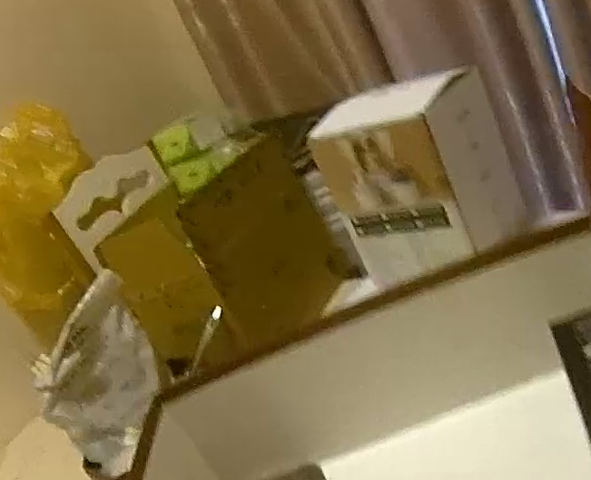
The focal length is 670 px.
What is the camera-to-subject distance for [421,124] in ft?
1.897

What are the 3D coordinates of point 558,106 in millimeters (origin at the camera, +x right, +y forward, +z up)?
(569, 1438, 322)

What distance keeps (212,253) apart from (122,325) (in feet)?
0.711

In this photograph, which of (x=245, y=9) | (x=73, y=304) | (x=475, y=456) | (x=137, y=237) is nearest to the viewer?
(x=475, y=456)

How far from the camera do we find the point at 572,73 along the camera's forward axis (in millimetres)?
1353

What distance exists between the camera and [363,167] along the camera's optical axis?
63.9 cm

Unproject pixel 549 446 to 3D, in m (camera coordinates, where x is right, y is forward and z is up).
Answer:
(0.166, 0.408, -0.133)

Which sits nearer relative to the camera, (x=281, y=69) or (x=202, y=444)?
(x=202, y=444)

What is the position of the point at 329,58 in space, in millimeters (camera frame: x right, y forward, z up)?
(72, 1733, 476)

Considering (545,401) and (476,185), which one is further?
(476,185)

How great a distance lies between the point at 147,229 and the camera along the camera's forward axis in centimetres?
127.9

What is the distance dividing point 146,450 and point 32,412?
57.13 inches

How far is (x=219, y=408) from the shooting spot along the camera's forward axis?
19.28 inches

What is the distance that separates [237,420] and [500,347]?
201mm

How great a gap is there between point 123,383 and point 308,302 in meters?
0.445

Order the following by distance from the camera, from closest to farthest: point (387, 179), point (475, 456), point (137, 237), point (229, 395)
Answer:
point (475, 456) → point (229, 395) → point (387, 179) → point (137, 237)

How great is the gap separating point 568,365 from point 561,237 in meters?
0.106

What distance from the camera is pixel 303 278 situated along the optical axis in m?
1.489

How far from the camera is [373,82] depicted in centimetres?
165.7

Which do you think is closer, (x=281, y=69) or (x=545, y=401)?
(x=545, y=401)

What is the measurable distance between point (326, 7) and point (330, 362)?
4.376 feet

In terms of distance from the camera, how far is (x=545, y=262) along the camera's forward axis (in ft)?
1.430

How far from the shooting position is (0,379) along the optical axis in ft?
5.415
